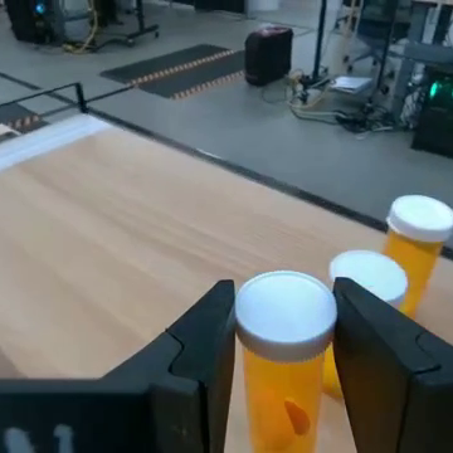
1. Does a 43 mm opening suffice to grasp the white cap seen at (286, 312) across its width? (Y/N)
Y
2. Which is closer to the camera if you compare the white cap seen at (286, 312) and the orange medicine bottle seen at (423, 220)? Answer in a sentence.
Pretty sure it's the white cap.
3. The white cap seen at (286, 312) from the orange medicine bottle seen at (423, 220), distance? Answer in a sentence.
They're about 105 mm apart.
